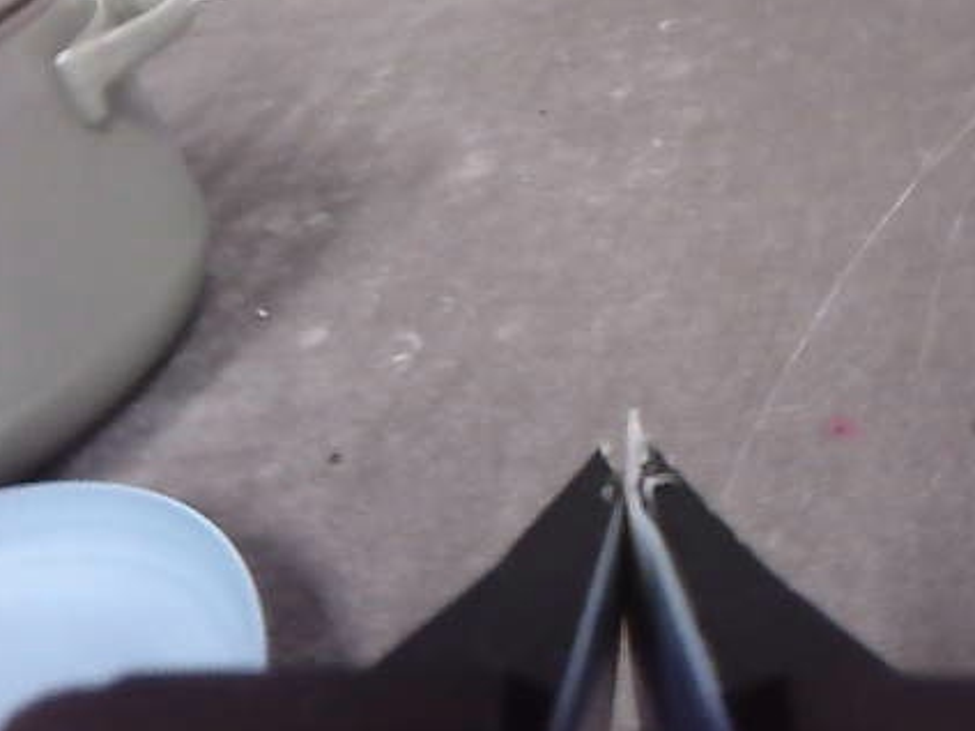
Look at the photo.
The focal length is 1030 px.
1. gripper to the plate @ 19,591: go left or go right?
Left
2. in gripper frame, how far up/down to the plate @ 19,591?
120 millimeters down
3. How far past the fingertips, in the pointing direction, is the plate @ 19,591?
129 millimeters
